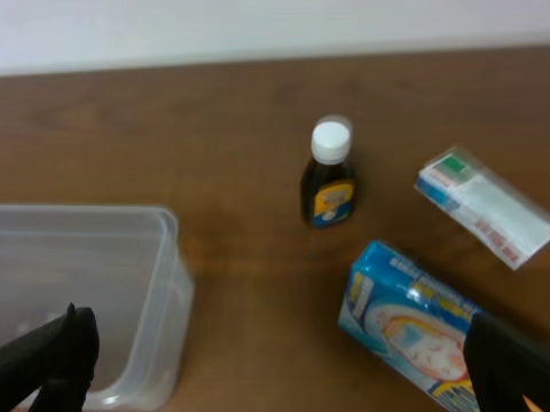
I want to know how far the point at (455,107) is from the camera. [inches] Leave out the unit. 17.5
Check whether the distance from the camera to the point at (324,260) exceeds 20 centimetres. yes
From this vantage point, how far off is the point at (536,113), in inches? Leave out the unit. 16.8
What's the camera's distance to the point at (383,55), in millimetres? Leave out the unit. 515
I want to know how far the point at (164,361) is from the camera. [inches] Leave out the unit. 10.5
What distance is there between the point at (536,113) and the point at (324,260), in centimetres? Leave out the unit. 31.6
